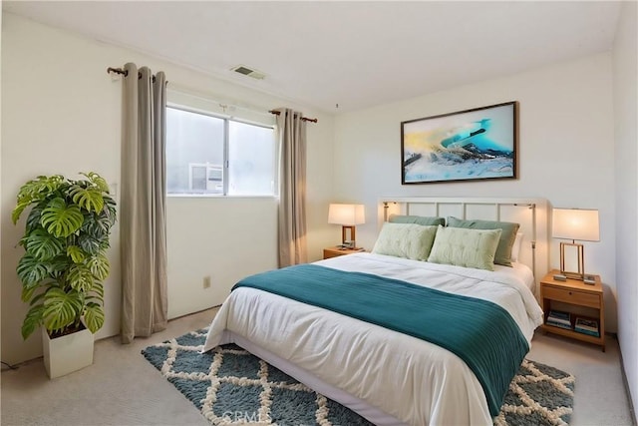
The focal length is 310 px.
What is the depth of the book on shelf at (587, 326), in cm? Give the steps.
Edge pixels: (574, 323), (599, 328)
Physical size ≈ 20.3 cm
Size in the image = √((599 - 574)² + (328 - 323)²) = 25 px
Distance from the camera = focal length × physical size / size in the image = 310 × 20.3 / 25 = 251.7 cm
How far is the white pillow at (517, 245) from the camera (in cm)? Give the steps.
Edge pixels: (519, 232), (514, 262)
Physical size ≈ 29.2 cm
Size in the image = √((519 - 514)² + (262 - 232)²) = 30 px
Distance from the camera = focal length × physical size / size in the image = 310 × 29.2 / 30 = 301.7 cm
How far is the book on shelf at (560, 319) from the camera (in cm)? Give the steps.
Edge pixels: (546, 318), (572, 323)
Physical size ≈ 21.7 cm
Size in the image = √((572 - 546)² + (323 - 318)²) = 26 px
Distance from the camera = focal length × physical size / size in the image = 310 × 21.7 / 26 = 258.7 cm
